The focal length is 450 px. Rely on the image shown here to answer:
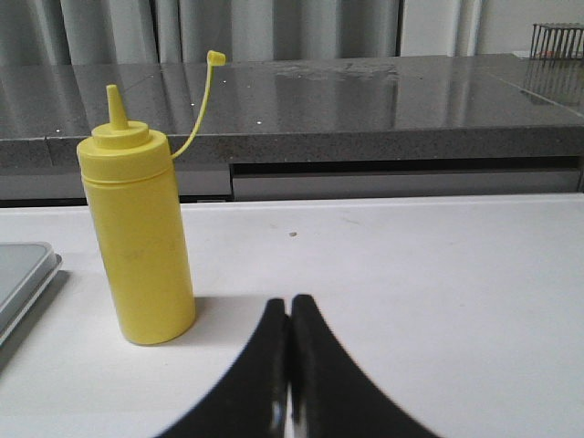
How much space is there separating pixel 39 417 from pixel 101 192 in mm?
162

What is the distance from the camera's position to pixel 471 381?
32.7cm

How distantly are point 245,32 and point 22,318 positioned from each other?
914 mm

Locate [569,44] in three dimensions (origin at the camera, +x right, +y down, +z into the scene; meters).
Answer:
(0.589, -0.345, 0.950)

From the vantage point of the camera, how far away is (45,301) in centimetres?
42.4

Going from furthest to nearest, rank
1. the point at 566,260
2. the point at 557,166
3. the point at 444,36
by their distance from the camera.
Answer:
1. the point at 444,36
2. the point at 557,166
3. the point at 566,260

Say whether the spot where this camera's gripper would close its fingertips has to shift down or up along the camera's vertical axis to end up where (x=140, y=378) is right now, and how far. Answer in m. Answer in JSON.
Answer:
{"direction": "down", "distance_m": 0.095}

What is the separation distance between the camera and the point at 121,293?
1.136ft

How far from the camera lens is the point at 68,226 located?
55.8cm

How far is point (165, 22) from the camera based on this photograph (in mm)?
1077

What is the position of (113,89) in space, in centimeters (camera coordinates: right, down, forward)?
(-11.8, -7.9, 30.3)

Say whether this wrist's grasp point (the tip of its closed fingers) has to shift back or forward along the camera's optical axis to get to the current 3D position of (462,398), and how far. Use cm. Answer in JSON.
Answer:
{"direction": "forward", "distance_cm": 19.8}

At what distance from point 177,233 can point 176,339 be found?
0.10 meters

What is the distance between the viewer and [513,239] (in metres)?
0.50

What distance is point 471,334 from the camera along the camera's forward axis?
37.0 cm

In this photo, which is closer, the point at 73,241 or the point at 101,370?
the point at 101,370

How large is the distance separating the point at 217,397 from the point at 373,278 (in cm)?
38.4

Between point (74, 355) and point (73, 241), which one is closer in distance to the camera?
point (74, 355)

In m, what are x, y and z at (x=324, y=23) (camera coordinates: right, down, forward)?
(0.086, -0.455, 1.109)

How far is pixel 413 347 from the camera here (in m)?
0.36

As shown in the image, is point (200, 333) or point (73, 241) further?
point (73, 241)

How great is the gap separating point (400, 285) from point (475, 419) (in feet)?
0.48

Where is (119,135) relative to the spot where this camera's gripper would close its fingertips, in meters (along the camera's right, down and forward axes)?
(-0.115, -0.080, 0.184)

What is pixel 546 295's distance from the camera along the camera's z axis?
411 mm

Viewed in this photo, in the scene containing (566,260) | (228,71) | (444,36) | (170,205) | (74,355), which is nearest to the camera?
(170,205)

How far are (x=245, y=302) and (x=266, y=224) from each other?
0.486 feet

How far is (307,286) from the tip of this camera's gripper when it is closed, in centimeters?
32.2
